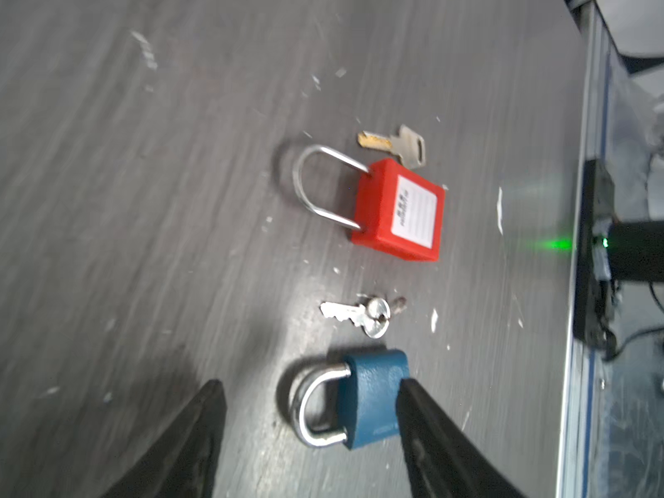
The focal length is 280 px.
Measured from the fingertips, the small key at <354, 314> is 0.054 m away.
